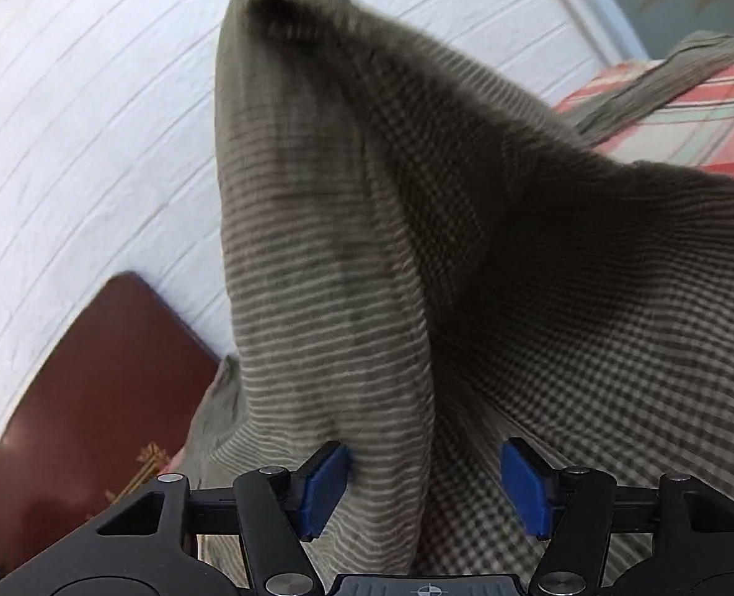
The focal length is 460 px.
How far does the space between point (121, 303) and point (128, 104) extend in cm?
27.8

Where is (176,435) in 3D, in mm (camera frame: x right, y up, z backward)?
(-283, -193, -619)

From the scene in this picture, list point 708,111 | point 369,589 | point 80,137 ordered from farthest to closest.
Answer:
1. point 80,137
2. point 708,111
3. point 369,589

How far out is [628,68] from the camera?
1.669 feet

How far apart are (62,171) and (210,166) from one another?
0.762 ft

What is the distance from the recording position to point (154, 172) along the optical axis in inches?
22.74

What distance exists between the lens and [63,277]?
22.65 inches

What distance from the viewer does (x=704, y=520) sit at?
6.8 centimetres

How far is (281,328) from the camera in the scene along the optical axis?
0.458 ft

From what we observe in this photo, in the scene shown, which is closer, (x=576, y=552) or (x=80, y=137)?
(x=576, y=552)

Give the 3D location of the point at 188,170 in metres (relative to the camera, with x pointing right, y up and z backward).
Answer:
(-0.246, 0.176, -0.586)

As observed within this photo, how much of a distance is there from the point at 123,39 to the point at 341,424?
670 mm

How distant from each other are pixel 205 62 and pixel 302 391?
23.25 inches

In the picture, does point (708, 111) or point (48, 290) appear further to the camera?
point (48, 290)

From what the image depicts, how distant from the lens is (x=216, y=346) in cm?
63.4

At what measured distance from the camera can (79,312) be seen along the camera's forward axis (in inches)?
23.15

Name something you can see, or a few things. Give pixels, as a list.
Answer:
- shirt (344, 228)

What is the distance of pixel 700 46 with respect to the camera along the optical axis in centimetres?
35.8
